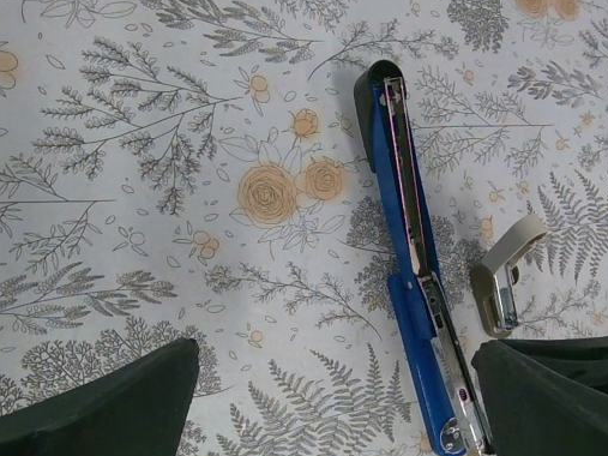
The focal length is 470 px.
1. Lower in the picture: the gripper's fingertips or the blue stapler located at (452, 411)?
the blue stapler located at (452, 411)
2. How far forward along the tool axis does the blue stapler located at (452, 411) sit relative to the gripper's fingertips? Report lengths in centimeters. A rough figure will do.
7 cm
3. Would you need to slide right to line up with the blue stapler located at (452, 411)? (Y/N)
Y
